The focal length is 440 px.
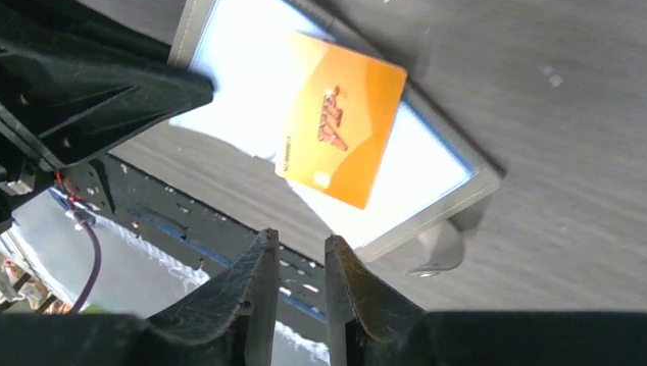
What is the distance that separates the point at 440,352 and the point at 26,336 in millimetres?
32

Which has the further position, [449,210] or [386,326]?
[449,210]

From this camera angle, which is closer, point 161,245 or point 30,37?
point 30,37

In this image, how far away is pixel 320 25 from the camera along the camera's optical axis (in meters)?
0.189

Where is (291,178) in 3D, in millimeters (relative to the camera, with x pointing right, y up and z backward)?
(-18, 2, -240)

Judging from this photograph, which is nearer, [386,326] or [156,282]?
[386,326]

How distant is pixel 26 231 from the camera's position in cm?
72.6

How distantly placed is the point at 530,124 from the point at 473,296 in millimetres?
114

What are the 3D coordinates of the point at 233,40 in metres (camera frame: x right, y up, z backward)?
(-0.042, 0.066, -0.202)

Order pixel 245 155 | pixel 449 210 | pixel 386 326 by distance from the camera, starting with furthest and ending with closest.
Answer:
pixel 245 155, pixel 449 210, pixel 386 326

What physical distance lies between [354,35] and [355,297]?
0.441 ft

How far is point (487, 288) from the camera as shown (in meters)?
0.239

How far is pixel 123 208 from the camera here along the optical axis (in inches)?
16.97

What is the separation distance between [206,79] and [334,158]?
0.074 metres

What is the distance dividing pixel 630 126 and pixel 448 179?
0.230ft

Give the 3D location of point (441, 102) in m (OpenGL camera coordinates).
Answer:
(0.050, 0.034, -0.188)

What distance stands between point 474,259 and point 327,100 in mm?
113

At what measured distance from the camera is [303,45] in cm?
19.2

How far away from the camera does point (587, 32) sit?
0.480ft

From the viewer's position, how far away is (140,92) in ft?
0.662

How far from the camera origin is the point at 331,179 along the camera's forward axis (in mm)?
228

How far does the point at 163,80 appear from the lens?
7.87 inches

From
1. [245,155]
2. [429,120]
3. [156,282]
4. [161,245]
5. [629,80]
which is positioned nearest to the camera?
[629,80]
